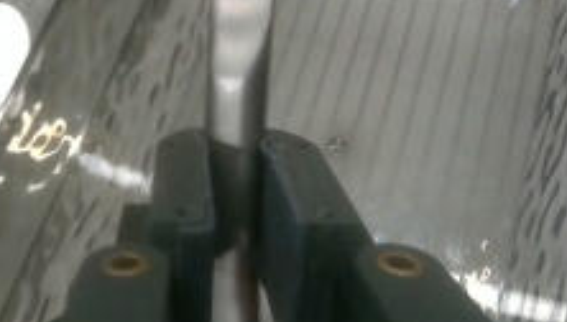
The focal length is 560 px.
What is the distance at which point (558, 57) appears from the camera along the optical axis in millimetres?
249

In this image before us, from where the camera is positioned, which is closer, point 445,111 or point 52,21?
point 52,21

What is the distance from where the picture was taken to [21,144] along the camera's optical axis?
0.191 m

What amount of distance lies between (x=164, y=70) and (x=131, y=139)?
3.6cm

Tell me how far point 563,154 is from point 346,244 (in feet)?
0.534

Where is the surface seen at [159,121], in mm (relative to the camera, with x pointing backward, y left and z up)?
(-248, 57, 18)

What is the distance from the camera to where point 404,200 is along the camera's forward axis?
24.4cm

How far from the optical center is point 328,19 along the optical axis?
10.75 inches

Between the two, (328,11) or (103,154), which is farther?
(328,11)

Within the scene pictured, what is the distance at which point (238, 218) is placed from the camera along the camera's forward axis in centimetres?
9.5

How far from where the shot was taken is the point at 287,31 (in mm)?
271

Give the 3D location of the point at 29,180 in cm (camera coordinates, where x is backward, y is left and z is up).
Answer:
(-20.3, 9.9, -0.8)

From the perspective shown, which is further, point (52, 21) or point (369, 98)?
point (369, 98)

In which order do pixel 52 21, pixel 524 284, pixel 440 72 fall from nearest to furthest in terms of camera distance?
pixel 52 21 < pixel 524 284 < pixel 440 72

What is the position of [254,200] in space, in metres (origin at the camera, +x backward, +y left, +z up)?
(-0.095, 0.005, -0.007)

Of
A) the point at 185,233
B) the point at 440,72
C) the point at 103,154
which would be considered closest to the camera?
the point at 185,233

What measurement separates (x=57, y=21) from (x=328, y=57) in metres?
0.127

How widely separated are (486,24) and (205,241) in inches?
9.25

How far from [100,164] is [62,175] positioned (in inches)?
0.75

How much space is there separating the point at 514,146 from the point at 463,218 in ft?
0.127

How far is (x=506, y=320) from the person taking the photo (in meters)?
0.222

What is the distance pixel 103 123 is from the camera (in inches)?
9.55

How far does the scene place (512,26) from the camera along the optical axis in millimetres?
270
